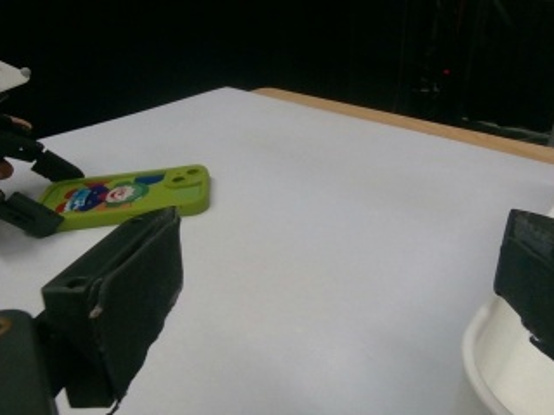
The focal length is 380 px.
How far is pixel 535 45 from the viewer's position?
1710 mm

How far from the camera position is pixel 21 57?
3.080 feet

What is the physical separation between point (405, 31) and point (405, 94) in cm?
28.0

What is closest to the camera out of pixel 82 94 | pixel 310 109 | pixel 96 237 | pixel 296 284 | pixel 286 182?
pixel 296 284

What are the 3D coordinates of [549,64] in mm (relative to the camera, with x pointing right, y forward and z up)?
(1310, 1715, 687)

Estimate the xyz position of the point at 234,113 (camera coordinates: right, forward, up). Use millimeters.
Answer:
(-62, 562, 140)

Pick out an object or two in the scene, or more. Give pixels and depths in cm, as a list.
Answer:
- case (134, 196): 34.6 cm

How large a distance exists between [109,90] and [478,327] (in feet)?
4.043

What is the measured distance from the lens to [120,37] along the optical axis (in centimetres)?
111.1

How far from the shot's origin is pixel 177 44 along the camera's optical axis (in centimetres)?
127.1

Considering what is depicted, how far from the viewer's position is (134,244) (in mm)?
76

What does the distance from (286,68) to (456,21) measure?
0.912 m

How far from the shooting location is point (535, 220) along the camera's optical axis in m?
0.081

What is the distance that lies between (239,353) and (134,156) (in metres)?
0.316

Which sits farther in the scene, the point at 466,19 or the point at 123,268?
the point at 466,19

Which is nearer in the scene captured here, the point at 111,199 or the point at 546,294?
the point at 546,294

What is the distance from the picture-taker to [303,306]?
9.22 inches

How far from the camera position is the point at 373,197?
33.7 centimetres
